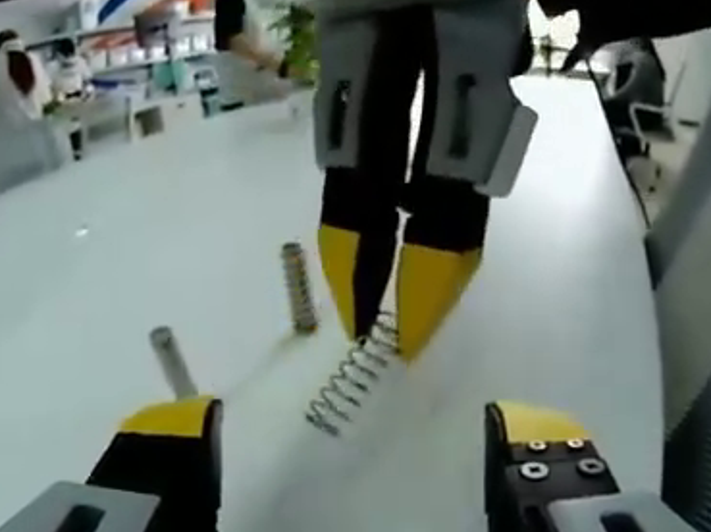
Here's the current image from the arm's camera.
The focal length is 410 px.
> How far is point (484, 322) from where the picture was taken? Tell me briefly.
In camera coordinates, point (484, 322) has a depth of 0.244 m.
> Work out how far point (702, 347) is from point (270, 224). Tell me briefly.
The real-world distance between point (702, 347) and point (270, 224) is approximately 0.391 m.
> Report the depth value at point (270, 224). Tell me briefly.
Point (270, 224) appears at a camera distance of 0.412 m.
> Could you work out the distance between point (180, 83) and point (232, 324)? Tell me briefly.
distance from point (180, 83) to point (232, 324) is roughly 3.739 m
